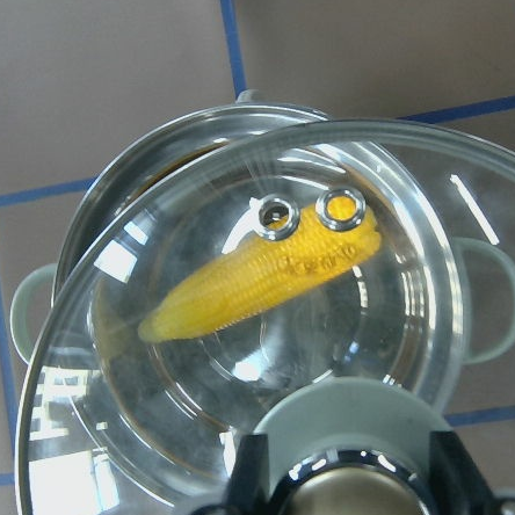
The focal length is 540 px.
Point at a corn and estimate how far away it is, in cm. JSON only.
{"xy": [254, 277], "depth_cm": 27.3}
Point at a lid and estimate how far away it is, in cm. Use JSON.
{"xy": [365, 268], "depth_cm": 28.3}
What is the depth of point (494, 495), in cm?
11.7
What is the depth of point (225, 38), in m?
0.451
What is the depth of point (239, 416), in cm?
27.9
